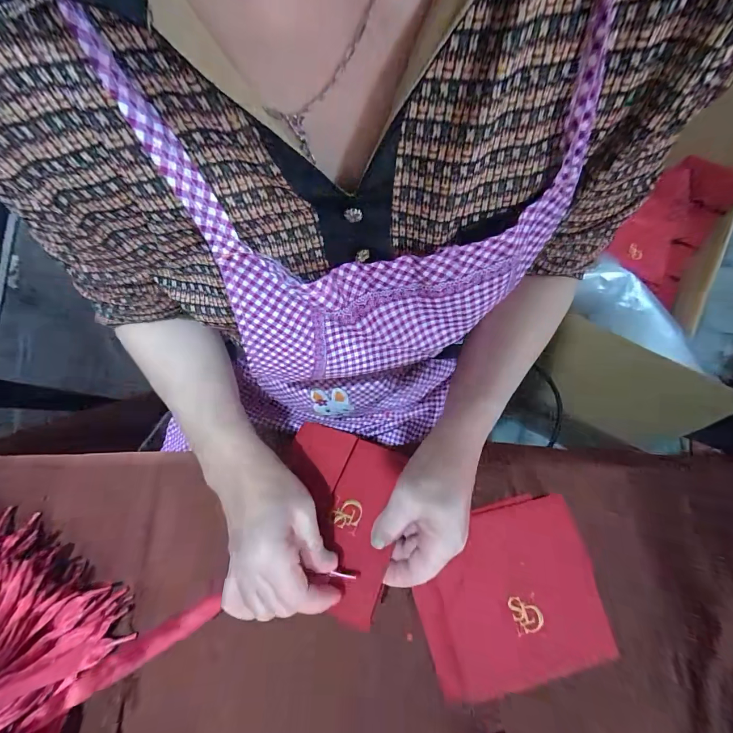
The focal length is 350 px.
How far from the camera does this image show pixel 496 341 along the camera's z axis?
31.1cm

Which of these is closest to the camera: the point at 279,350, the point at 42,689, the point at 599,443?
the point at 279,350

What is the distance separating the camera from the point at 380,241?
8.05 inches

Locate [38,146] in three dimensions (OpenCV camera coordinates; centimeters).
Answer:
(-14.9, -10.0, 15.9)

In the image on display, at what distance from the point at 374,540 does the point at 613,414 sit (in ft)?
2.18

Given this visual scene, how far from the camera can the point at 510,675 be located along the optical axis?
29.9cm

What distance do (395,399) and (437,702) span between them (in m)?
0.28

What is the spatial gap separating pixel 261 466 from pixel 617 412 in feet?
2.41

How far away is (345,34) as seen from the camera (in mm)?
129

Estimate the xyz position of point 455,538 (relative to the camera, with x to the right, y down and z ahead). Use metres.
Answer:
(0.064, 0.125, 0.253)

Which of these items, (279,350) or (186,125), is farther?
(279,350)

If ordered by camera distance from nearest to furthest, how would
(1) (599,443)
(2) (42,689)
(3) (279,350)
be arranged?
1. (3) (279,350)
2. (2) (42,689)
3. (1) (599,443)

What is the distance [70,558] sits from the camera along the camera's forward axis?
0.33 metres

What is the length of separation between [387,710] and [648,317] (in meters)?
0.57

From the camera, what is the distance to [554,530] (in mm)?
329

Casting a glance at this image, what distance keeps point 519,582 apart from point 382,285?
29.9 cm

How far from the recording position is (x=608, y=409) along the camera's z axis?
0.73 meters

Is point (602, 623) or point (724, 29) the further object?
point (602, 623)

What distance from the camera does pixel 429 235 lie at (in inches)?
7.64

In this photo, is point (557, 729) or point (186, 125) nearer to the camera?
point (186, 125)

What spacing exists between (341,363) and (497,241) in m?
0.14

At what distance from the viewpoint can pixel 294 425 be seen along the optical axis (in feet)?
1.30

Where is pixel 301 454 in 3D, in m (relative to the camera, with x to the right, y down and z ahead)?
(-0.067, 0.091, 0.360)
